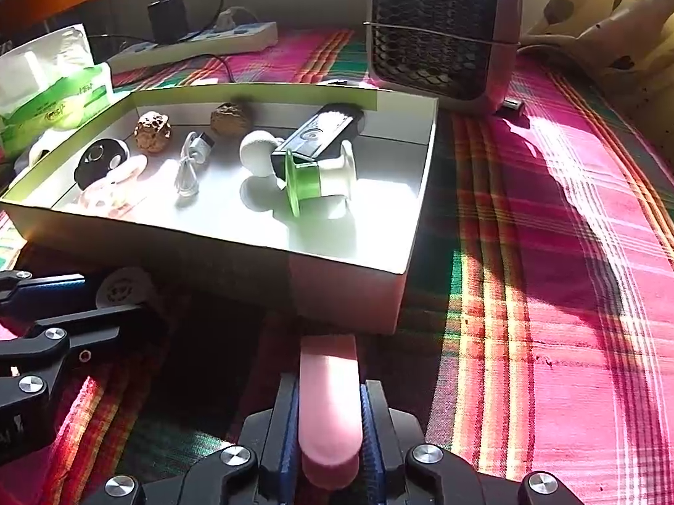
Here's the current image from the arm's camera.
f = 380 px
Q: Before I do anything, I need to know how wide the slim pink tube is. (in centimeters) Leave out the unit.
A: 1.7
